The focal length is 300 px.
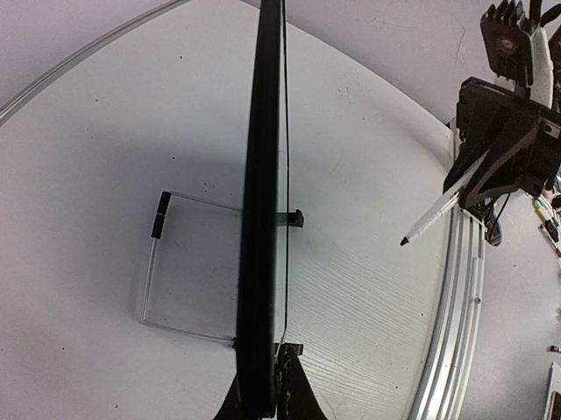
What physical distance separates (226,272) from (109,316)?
0.458 feet

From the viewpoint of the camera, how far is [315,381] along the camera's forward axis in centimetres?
29.5

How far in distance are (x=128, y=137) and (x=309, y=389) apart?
15.14 inches

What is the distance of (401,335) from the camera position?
35.0 cm

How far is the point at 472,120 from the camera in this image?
7.06 inches

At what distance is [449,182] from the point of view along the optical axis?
0.172m

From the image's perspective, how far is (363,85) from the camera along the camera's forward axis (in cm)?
57.6

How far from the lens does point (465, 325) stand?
37.6 centimetres

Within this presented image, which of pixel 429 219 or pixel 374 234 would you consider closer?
pixel 429 219

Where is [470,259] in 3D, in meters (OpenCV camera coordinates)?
(0.347, 0.096, 0.441)

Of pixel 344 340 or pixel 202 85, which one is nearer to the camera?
pixel 344 340

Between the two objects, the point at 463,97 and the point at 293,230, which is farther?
the point at 293,230

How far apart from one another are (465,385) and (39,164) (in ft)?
2.236

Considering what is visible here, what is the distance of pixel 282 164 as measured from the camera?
0.415 metres

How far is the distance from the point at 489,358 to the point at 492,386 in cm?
5.2

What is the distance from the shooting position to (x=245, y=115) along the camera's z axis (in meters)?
0.440

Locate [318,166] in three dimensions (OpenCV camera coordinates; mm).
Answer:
(67, -56, 434)

